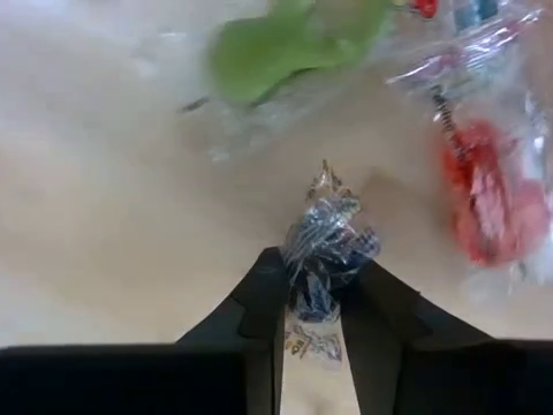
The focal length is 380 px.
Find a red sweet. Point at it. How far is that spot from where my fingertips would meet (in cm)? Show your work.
Where the fingertips would meet: at (319, 270), depth ~ 10.9 cm
Red sweet: at (499, 206), depth ~ 11.5 cm
Forward = object depth - fingertip depth = 11.5 - 10.9 = 0.6 cm
Right of the fingertips ~ 5.7 cm
Down from the fingertips ~ -1.9 cm
Straight-line distance = sqrt(forward**2 + right**2 + down**2) = sqrt(0.6**2 + 5.7**2 + (-1.9)**2) = 6.0 cm
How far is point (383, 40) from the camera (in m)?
0.102
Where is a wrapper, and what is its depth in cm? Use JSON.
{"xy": [517, 229], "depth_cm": 11.8}
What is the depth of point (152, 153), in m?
0.122
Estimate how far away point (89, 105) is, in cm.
11.9
